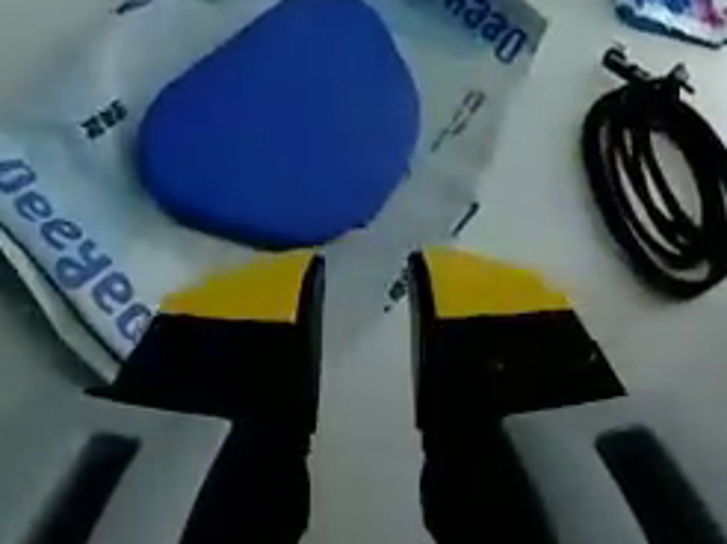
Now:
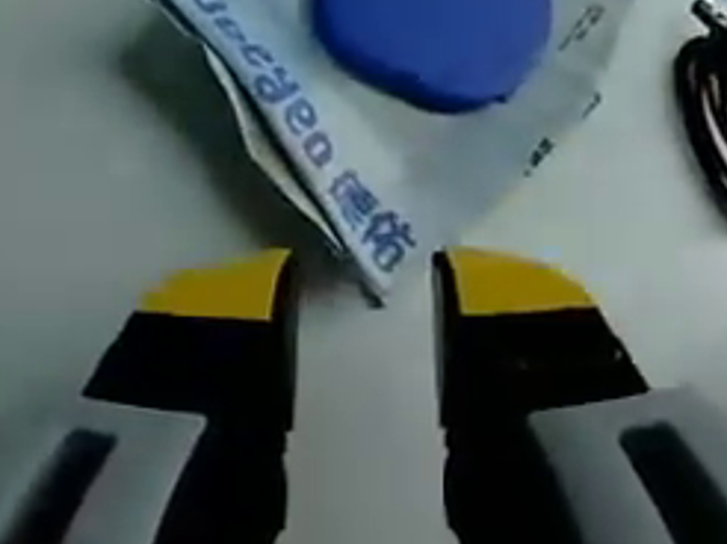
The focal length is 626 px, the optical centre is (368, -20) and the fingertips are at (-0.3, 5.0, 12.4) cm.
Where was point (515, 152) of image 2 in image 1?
[375, 283]
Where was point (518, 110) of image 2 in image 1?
[380, 233]
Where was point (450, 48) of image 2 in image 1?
[296, 178]
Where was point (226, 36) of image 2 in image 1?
[26, 218]
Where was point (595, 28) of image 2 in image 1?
[476, 117]
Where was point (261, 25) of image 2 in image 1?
[74, 190]
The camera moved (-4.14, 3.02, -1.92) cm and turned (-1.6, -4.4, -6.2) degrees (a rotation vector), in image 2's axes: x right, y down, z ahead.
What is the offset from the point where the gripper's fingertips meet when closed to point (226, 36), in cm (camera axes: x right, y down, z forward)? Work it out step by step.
Match in image 1: (26, 218)
Lens distortion: too large to triangulate
Depth ≈ 14.9 cm
Right of the camera = (x - centre x) * depth / focal length = (226 - 368) * 14.9 / 626 = -3.4 cm
Down from the camera = (y - centre y) * depth / focal length = (36 - (-20)) * 14.9 / 626 = 1.3 cm
Offset = (right, down, depth) - fingertips = (-3.4, 1.3, 14.9) - (-0.3, 5.0, 12.4) = (-3.1, -3.7, 2.5) cm
If I closed now, would that point be between the fingertips? no
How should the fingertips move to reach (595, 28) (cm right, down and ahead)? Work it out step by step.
Match in image 1: (476, 117)
Lens distortion: too large to triangulate
Depth ≈ 24.6 cm
Right of the camera ≈ 9.4 cm
Down from the camera ≈ 1.9 cm
Offset = (right, down, depth) - fingertips = (9.4, 1.9, 24.6) - (-0.3, 5.0, 12.4) = (9.7, -3.1, 12.2) cm
If I closed now, would that point be between the fingertips? no
